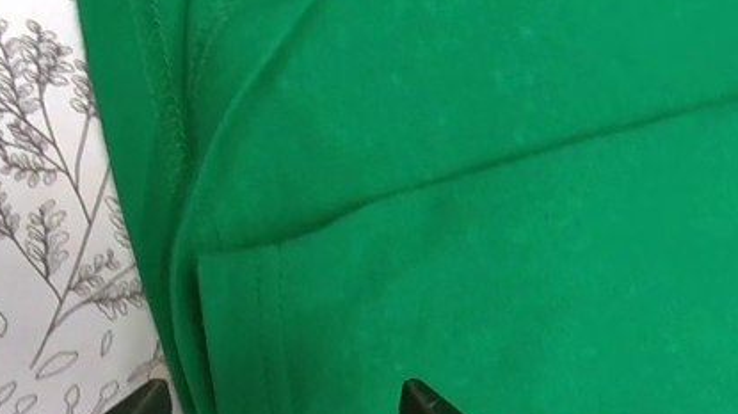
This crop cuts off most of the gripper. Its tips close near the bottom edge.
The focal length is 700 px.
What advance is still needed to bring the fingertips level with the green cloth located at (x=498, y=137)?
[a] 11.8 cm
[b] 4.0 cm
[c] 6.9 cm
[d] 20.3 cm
c
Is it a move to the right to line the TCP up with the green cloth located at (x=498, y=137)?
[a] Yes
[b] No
a
